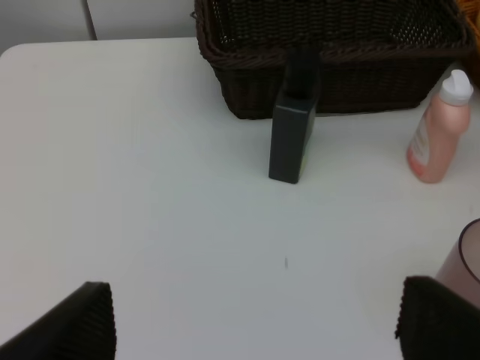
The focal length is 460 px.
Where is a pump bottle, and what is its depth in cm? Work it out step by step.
Position in the image: (290, 142)
Edge pixels: (273, 108), (314, 117)
Apparent size = √((314 − 273)² + (117 − 108)²) = 42 px
Physical size ≈ 4.0 cm
Depth = focal length × physical size / apparent size = 460 × 4.0 / 42 = 43.8 cm
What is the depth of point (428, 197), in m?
0.476
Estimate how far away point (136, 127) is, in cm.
53.9
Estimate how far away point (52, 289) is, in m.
0.404
